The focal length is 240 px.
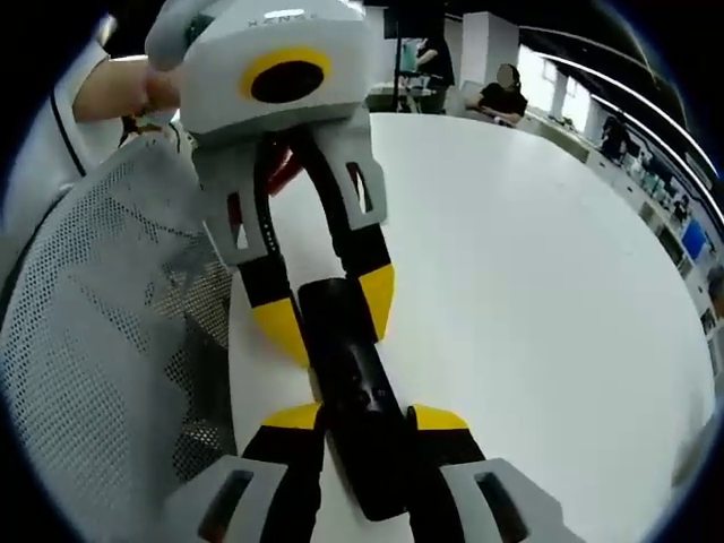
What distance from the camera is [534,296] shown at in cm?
17.4

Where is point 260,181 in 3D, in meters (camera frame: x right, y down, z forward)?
(-0.054, -0.056, 0.106)

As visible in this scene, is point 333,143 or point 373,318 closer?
point 333,143

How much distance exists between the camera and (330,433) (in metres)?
0.111

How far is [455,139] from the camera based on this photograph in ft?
1.407

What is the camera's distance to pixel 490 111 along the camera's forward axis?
1.324 m

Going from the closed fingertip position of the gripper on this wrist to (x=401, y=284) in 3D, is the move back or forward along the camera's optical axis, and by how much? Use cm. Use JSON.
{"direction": "forward", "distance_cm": 5.5}

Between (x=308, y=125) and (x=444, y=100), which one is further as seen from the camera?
(x=444, y=100)

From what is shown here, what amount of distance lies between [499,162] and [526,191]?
11.6 cm

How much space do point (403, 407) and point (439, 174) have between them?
30.6 cm

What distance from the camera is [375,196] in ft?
0.392

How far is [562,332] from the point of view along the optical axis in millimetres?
151

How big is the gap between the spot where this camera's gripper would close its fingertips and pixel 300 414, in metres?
0.052

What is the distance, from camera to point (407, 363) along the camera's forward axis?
145 mm

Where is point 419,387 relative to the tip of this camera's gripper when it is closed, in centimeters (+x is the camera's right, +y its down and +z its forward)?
(2.3, 0.5, 0.8)

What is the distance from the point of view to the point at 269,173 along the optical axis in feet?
0.392

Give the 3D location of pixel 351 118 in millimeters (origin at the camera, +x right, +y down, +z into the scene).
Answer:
(-7, -87, 98)

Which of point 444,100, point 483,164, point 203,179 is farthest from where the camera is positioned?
point 444,100

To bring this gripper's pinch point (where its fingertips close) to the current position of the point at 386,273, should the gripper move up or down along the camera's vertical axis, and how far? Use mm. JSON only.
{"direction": "up", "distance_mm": 65}

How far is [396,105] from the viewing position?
55.34 inches

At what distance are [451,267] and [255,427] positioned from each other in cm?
19.1

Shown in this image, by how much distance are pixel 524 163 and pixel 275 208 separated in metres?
0.513

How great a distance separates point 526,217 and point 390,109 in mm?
1917

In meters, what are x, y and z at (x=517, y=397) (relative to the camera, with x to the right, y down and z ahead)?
(0.104, 0.073, 0.125)

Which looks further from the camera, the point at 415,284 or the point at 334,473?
the point at 415,284

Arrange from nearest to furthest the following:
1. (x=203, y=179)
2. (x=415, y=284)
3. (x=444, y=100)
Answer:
(x=203, y=179), (x=415, y=284), (x=444, y=100)

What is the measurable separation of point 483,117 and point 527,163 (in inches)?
64.28
